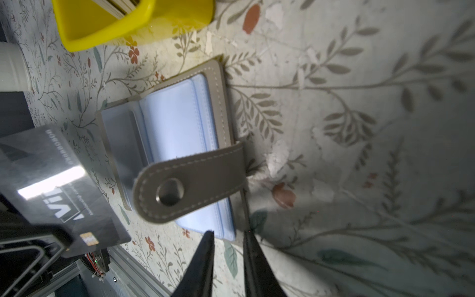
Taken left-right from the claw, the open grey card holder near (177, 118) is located 3 cm left.
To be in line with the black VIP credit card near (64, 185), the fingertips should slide 10 cm left.
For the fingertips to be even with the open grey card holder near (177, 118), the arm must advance 4 cm.
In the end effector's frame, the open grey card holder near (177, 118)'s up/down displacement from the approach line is 5 cm up.
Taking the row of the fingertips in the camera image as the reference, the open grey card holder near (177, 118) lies above it.
